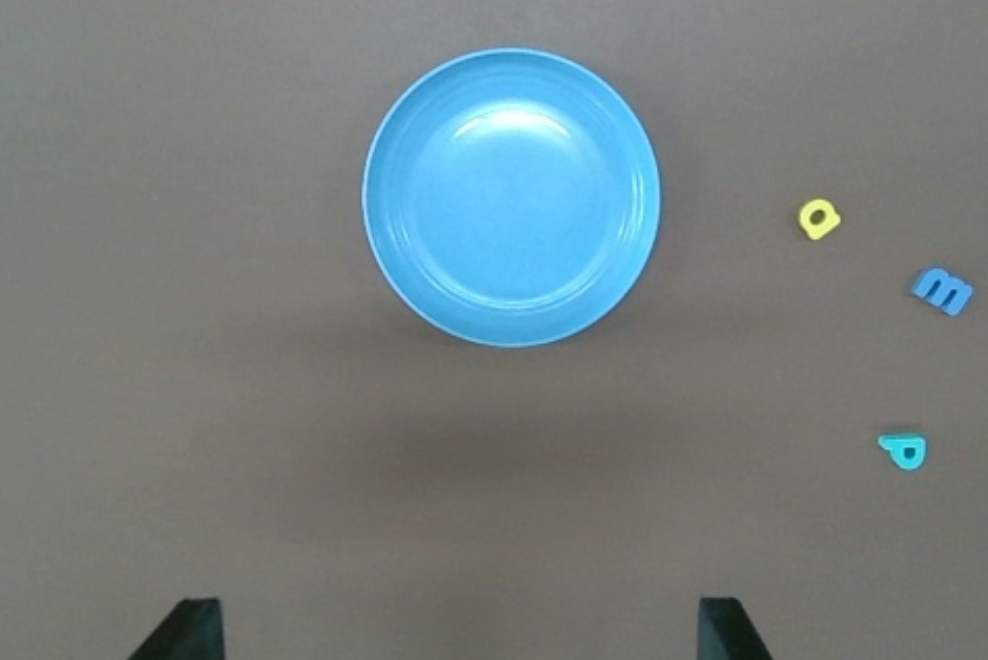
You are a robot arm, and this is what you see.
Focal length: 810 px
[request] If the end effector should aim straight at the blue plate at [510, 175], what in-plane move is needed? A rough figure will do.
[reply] Right 0 inches and up 5 inches.
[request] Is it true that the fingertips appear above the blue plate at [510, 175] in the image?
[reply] No.
